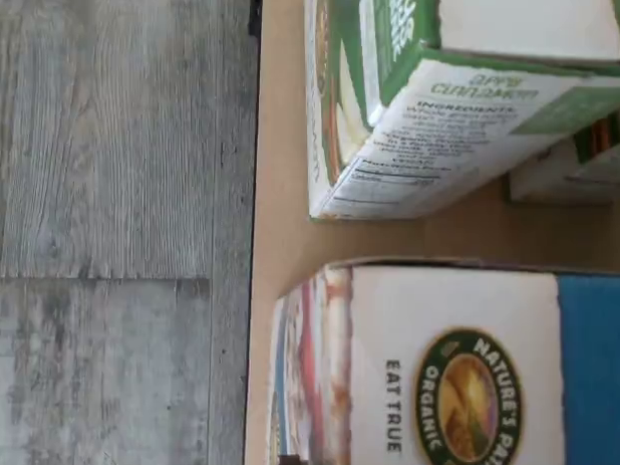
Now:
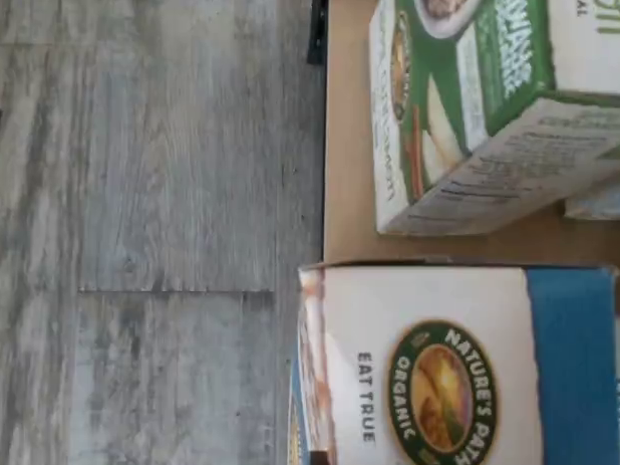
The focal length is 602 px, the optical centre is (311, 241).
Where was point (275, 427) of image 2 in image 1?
[208, 421]
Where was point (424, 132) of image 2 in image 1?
[338, 105]
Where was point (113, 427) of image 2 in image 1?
[35, 421]
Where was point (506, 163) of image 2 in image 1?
[412, 138]
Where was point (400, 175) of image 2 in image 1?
[322, 154]
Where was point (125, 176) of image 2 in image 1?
[51, 154]
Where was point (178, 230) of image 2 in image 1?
[107, 212]
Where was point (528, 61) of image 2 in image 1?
[411, 15]
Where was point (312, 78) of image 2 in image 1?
[254, 50]
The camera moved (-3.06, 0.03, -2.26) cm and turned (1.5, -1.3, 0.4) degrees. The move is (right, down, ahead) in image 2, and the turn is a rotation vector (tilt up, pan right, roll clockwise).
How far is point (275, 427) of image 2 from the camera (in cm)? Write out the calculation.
In image 1: (208, 421)
Lens distortion: small
With the camera's turn undone = (208, 421) rotated by (-1.5, 1.3, -0.4) degrees = (223, 438)
Parallax in x = 223 - 275 = -52 px
Pixels from centre = 223 - 311 = -88 px
Depth = (focal length * move right - pixels from centre * move ahead) / parallax = (602 * (-3.06) - (-88) * (-2.26)) / (-52) = (-1842.12 - 198.88) / (-52) = -2041 / (-52) = 39.2 cm
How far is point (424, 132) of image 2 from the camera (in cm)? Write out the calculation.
In image 1: (338, 105)
Lens distortion: small
With the camera's turn undone = (338, 105) rotated by (-1.5, 1.3, -0.4) degrees = (351, 121)
Parallax in x = 351 - 424 = -73 px
Pixels from centre = 351 - 311 = 40 px
Depth = (focal length * move right - pixels from centre * move ahead) / parallax = (602 * (-3.06) - 40 * (-2.26)) / (-73) = (-1842.12 - (-90.4)) / (-73) = -1751.72 / (-73) = 24.0 cm
